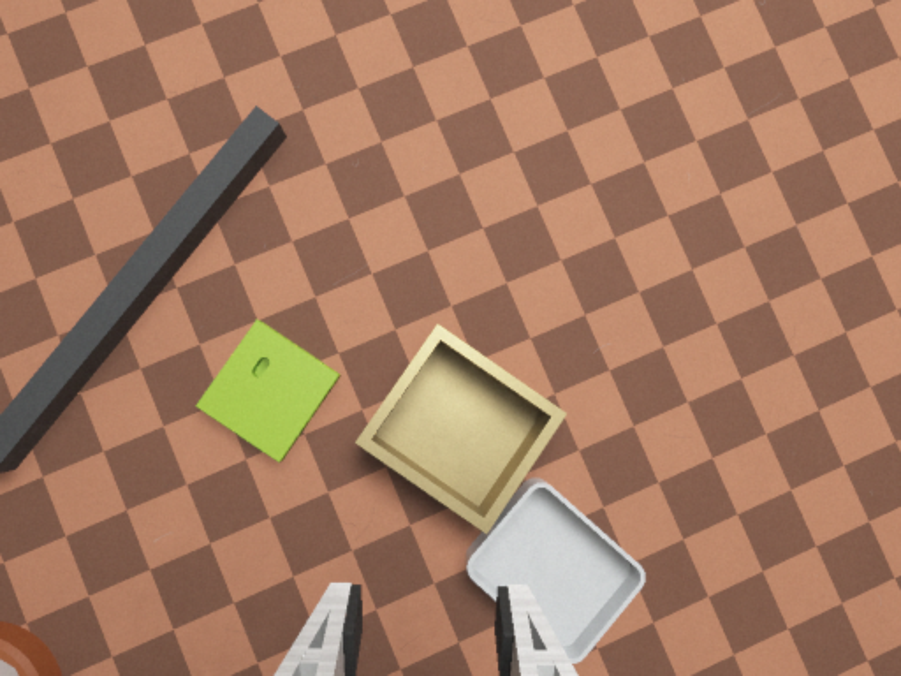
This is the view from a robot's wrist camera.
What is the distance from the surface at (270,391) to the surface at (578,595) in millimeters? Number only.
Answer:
221
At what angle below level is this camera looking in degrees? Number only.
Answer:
85
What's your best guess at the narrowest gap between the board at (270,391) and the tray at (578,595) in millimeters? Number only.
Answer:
122
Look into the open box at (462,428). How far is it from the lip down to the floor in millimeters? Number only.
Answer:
31
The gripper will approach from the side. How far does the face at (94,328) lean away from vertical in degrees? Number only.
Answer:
89
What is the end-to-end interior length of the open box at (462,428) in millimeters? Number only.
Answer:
75
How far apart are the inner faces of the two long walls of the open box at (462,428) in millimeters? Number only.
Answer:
67
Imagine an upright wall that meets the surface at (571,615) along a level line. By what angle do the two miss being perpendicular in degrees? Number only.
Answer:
0
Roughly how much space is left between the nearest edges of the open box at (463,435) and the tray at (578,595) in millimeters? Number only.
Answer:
6
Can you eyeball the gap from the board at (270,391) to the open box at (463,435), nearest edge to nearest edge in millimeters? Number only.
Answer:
31
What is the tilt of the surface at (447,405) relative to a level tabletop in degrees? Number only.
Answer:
0
